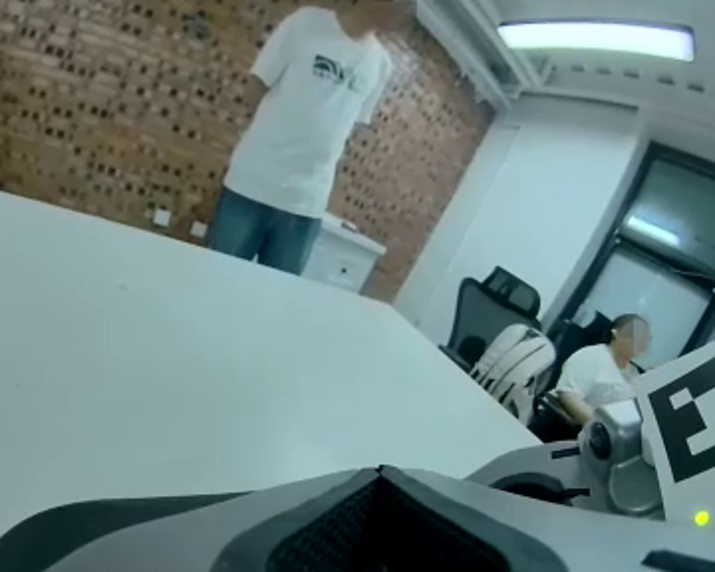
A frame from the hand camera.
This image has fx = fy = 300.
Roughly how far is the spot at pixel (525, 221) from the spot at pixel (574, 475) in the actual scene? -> 2.39 m.
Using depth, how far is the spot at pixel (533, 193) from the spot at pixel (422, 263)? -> 1.14 m.
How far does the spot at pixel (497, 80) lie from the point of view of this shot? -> 2.39 m.
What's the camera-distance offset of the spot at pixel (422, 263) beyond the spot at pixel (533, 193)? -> 0.68 m.
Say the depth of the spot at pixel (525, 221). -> 2.11 m.
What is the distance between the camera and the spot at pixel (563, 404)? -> 1.20 m.
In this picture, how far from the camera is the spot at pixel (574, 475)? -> 0.10 m.
